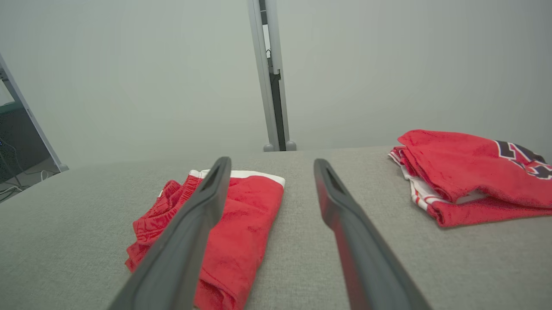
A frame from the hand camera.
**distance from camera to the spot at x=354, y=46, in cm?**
It's roughly 64.2 centimetres from the lens.

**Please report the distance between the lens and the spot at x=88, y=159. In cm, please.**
99.0 centimetres.

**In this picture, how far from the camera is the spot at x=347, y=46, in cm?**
Somewhere near 64.4 centimetres.

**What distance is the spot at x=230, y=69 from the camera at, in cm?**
The spot at x=230, y=69 sits about 71.5 centimetres away.

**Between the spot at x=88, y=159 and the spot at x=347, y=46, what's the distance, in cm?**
roughly 122.6 centimetres

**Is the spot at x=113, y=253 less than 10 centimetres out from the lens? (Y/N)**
N

